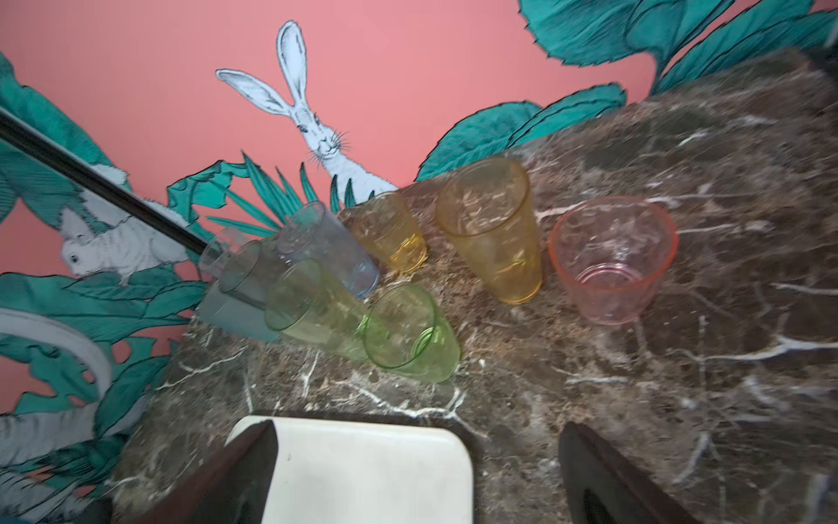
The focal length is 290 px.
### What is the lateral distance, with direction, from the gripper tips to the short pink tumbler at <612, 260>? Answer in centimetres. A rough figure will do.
right 21 cm

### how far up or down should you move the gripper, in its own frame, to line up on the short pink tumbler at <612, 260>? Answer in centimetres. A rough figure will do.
down 4 cm

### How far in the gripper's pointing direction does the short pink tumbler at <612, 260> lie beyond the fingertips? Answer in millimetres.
220 mm

